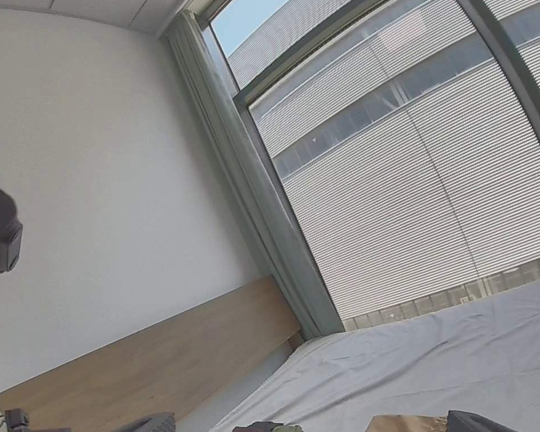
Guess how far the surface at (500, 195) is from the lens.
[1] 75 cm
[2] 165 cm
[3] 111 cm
3
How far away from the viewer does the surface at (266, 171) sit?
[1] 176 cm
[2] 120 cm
1
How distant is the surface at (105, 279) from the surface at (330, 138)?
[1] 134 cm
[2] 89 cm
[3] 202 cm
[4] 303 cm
1
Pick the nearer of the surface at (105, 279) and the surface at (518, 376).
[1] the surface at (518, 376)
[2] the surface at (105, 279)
1
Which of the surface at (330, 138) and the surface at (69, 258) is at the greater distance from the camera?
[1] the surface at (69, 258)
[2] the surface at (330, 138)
2
